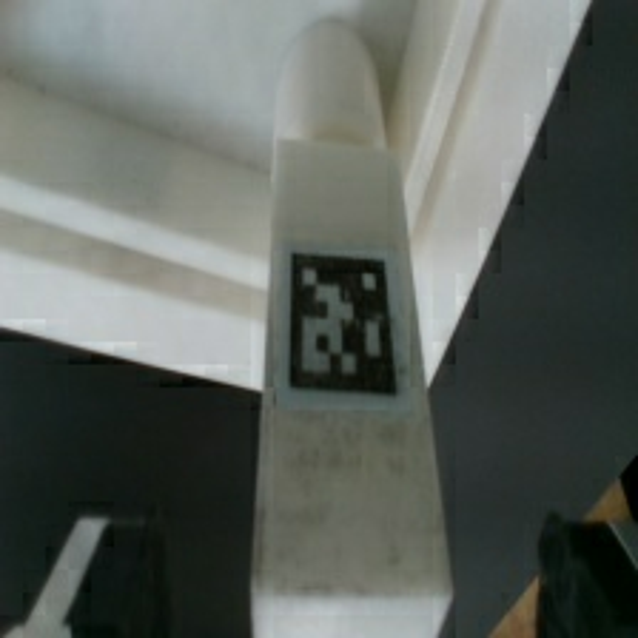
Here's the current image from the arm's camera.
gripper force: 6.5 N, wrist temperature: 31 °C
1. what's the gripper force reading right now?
6.5 N
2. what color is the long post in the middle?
white, a bit off-white
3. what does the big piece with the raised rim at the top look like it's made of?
it looks like it's made of plastic.
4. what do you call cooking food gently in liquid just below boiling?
simmering
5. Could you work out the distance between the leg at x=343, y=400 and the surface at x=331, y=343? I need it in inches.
0.3 inches
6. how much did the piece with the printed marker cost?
can't tell from the photo
